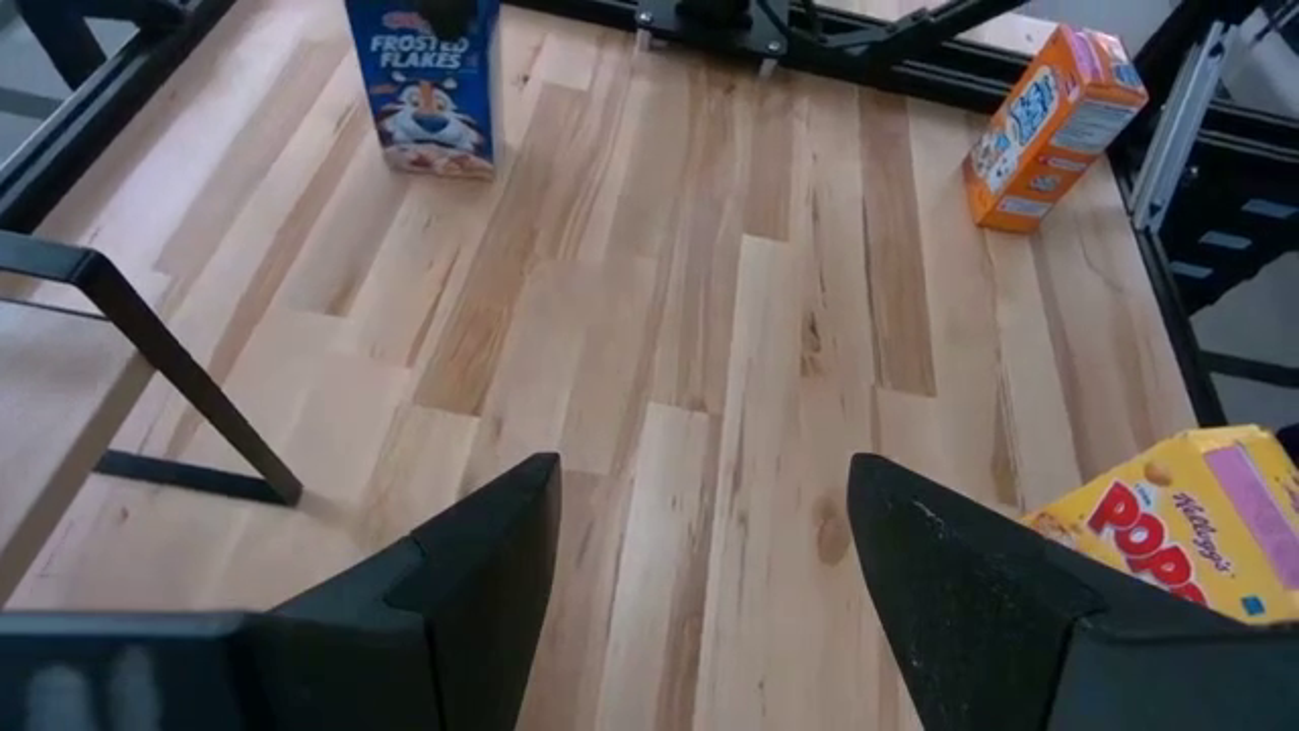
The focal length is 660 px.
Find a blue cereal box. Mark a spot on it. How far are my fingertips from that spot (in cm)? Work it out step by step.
Where the fingertips would meet: at (714, 486), depth ~ 11.0 cm
Blue cereal box: at (427, 39), depth ~ 35.6 cm
Forward = object depth - fingertip depth = 35.6 - 11.0 = 24.6 cm
Right of the fingertips ~ -13.4 cm
Down from the fingertips ~ -20.0 cm
Total distance = sqrt(forward**2 + right**2 + down**2) = sqrt(24.6**2 + (-13.4)**2 + (-20.0)**2) = 34.4 cm
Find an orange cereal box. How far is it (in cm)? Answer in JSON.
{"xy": [1184, 516], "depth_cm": 27.1}
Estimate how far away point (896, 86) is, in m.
0.566
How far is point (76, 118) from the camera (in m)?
0.398
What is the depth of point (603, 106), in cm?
50.3
